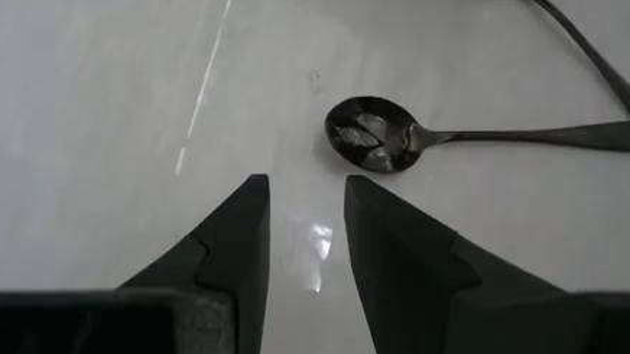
Q1. Is the black spoon handle at (x=624, y=136) located on the left relative to the gripper in this image?
A1. no

Q2. How far forward of the tool tip is the black spoon handle at (x=624, y=136), along the tool axis?
A2. About 127mm, forward only.

